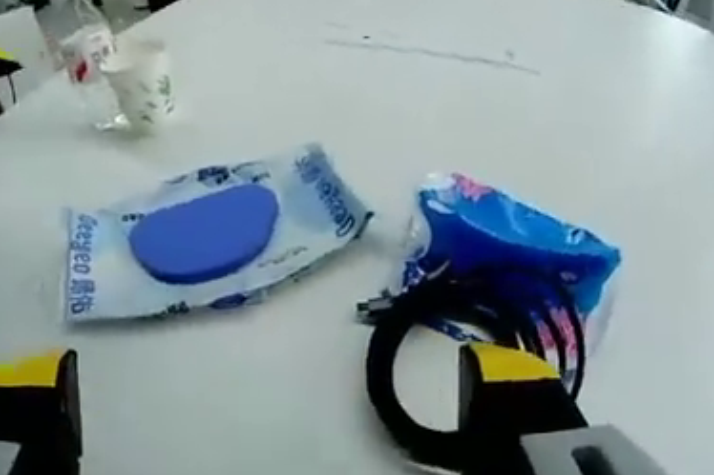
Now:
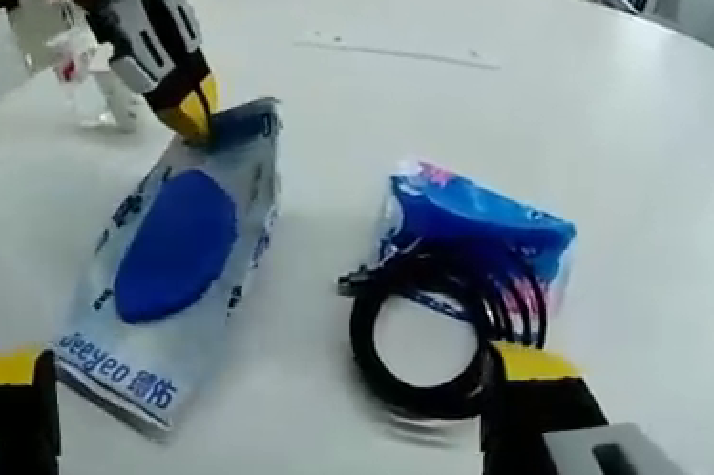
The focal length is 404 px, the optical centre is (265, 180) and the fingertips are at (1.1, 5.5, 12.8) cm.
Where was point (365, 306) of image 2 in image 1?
[385, 337]
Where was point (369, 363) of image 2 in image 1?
[385, 402]
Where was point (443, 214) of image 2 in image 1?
[476, 235]
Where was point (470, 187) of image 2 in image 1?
[506, 203]
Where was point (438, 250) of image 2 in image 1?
[468, 276]
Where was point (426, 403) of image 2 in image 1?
[442, 448]
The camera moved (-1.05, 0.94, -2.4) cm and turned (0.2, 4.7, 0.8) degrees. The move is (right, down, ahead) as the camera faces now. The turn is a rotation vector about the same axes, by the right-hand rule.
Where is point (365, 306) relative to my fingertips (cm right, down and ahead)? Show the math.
Match in image 1: (385, 337)
Lens distortion: too large to triangulate
Depth: about 22.0 cm
Right of the camera: about 5.8 cm
Down from the camera: about 7.3 cm
From the fingertips = (right, down, depth) - fingertips = (5.8, 7.3, 22.0) - (1.1, 5.5, 12.8) = (4.7, 1.8, 9.2) cm
Between the fingers? no
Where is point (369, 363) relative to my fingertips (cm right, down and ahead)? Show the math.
Match in image 1: (385, 402)
Lens distortion: too large to triangulate
Depth: about 19.4 cm
Right of the camera: about 5.5 cm
Down from the camera: about 9.8 cm
From the fingertips = (right, down, depth) - fingertips = (5.5, 9.8, 19.4) - (1.1, 5.5, 12.8) = (4.4, 4.3, 6.6) cm
Between the fingers? no
